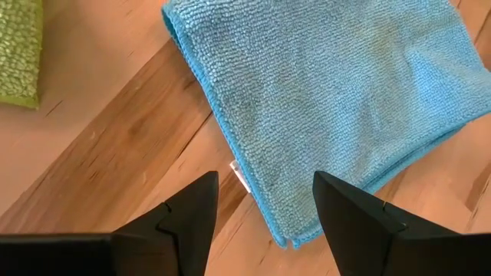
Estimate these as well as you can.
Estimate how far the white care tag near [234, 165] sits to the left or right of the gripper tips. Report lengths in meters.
left 0.018

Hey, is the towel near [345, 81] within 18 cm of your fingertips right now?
yes

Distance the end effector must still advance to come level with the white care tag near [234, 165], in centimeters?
3.3

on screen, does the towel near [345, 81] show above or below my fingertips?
above

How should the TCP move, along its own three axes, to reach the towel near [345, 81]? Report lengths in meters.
right 0.054, up 0.036 and forward 0.070

